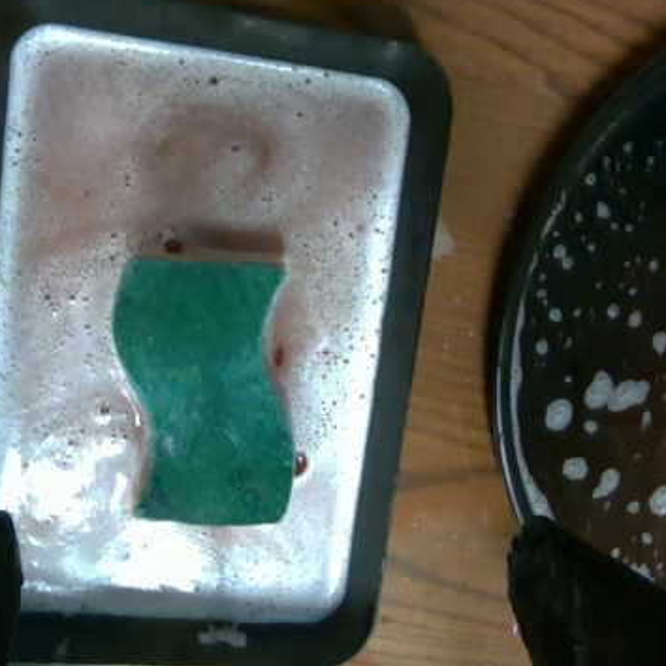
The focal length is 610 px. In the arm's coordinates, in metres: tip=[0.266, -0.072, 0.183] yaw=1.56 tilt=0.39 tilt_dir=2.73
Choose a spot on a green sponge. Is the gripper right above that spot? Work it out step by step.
Green sponge: pixel (207, 390)
Where the gripper would land: (203, 372)
Gap right in the picture ≈ 0.002 m
Gap up in the picture ≈ -0.007 m
Picture right, in the arm's axes = (cos(yaw), sin(yaw)) = (cos(1.56), sin(1.56)) = (0.011, 1.000)
Picture up, in the arm's axes = (-sin(yaw), cos(yaw)) = (-1.000, 0.011)
Move = gap right * picture right + gap up * picture up = 0.002 * (0.011, 1.000) + (-0.007) * (-1.000, 0.011) = (0.007, 0.002) m
Target = tip + move = (0.266, -0.072) + (0.007, 0.002) = (0.273, -0.070) m
Length of the move = sqrt(0.007^2 + 0.002^2) = 0.007 m
Lined up (within 0.02 m)? 0.007 < 0.02, so yes
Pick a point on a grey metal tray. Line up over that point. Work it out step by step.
Grey metal tray: pixel (207, 162)
Where the gripper would land: (203, 372)
Gap right in the picture ≈ 0.003 m
Gap up in the picture ≈ 0.089 m
Picture right, in the arm's axes = (cos(yaw), sin(yaw)) = (cos(1.56), sin(1.56)) = (0.011, 1.000)
Picture up, in the arm's axes = (-sin(yaw), cos(yaw)) = (-1.000, 0.011)
Move = gap right * picture right + gap up * picture up = 0.003 * (0.011, 1.000) + 0.089 * (-1.000, 0.011) = (-0.089, 0.004) m
Target = tip + move = (0.266, -0.072) + (-0.089, 0.004) = (0.177, -0.068) m
Length of the move = sqrt((-0.089)^2 + 0.004^2) = 0.089 m
Lined up before moving (within 0.02 m)? 0.089 >= 0.02, so no
